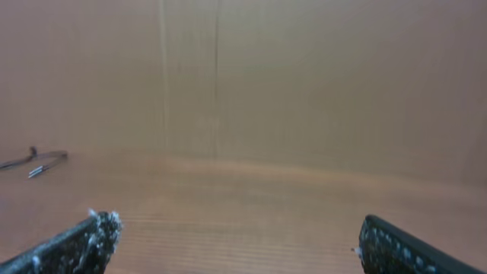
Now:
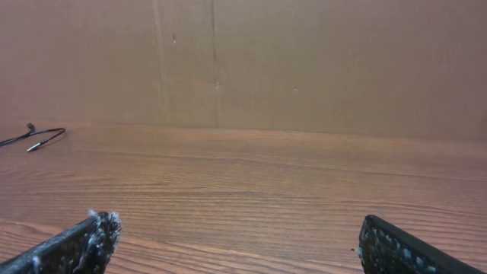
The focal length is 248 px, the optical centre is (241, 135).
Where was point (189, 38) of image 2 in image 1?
[192, 74]
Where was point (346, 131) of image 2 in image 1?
[338, 166]
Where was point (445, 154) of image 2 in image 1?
[430, 193]
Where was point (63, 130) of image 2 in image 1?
[64, 155]
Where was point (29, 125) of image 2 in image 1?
[31, 148]
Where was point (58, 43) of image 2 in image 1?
[67, 72]
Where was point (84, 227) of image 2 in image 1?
on the gripper
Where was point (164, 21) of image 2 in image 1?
[170, 58]
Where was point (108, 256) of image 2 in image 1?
on the gripper
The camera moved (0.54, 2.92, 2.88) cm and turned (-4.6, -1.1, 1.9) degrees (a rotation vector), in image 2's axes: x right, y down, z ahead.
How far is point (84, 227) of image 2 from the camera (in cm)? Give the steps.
Match in image 1: it moves with the camera, so can't triangulate
Depth by eye ≈ 7.8 cm
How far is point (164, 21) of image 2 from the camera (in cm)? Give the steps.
Match in image 1: (170, 58)
Lens distortion: small
With the camera's turn undone = (170, 58) rotated by (4.6, 1.1, -1.9) degrees = (170, 38)
Shift in y = 38 - 21 = 17 px
Pixels from centre = 38 - 135 = -97 px
Depth = (focal length · move down - pixels from centre · move ahead) / shift = (248 · 2.92 - (-97) · 2.88) / 17 = (724.16 - (-279.36)) / 17 = 1003.52 / 17 = 59.0 cm
